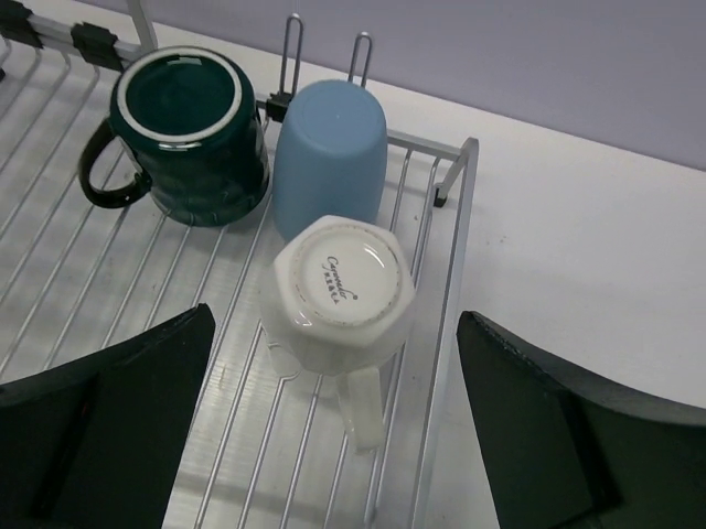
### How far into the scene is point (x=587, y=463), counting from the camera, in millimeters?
around 69 millimeters

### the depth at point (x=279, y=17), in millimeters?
around 399 millimeters

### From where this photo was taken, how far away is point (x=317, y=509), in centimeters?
around 29.3 centimeters

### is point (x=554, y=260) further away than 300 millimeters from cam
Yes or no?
yes

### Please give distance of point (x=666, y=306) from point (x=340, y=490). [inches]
around 13.0 inches

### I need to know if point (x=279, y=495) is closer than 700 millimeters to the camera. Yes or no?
yes

